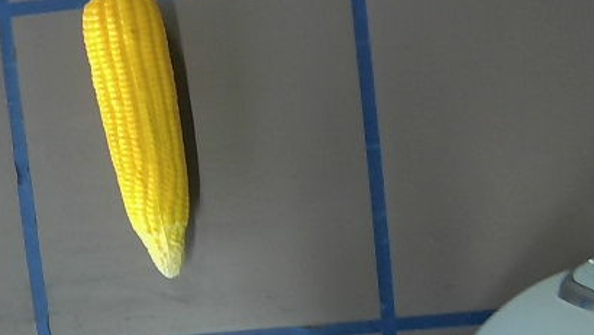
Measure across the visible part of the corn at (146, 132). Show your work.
True size: about 4.7 cm
Opposite edges: (108, 140), (180, 126)
Size in the image = sqrt((180 - 108)^2 + (140 - 126)^2) = 73 px
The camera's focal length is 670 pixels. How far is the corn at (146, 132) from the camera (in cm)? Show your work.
Depth = focal length * true size / size in the image = 670 * 4.7 / 73 = 43.1 cm
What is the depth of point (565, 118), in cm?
44.3
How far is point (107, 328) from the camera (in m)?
0.471
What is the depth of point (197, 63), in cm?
45.5
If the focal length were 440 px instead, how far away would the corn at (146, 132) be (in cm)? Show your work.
Depth = focal length * true size / size in the image = 440 * 4.7 / 73 = 28.3 cm
